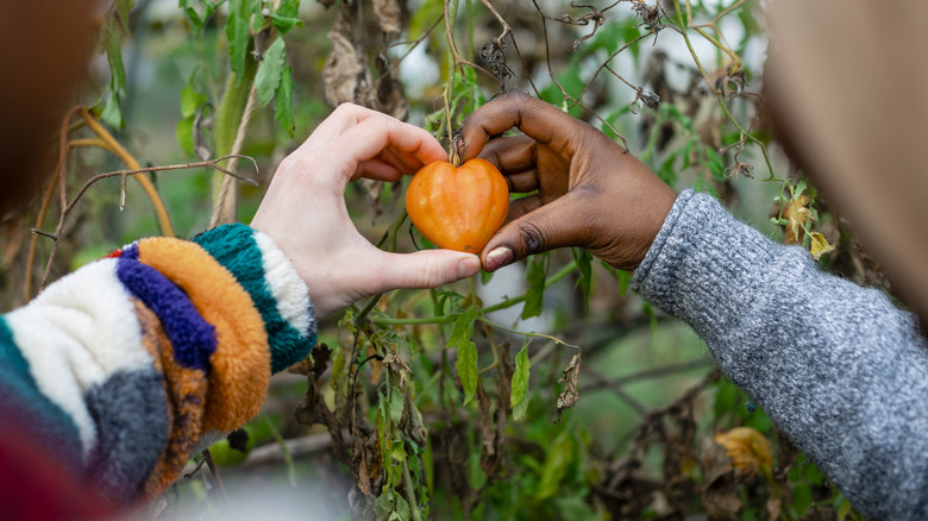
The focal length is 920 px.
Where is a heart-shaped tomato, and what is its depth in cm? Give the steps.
Location: (458, 203)
Edges: (406, 202), (508, 205)
Size in the image = sqrt((508 - 406)^2 + (205 - 202)^2) = 102 px
Real size ≈ 6.0 cm
Depth = focal length * real size / size in the image = 920 * 6.0 / 102 = 54.1 cm
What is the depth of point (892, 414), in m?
0.483
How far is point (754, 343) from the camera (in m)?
0.535
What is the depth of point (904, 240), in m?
0.370
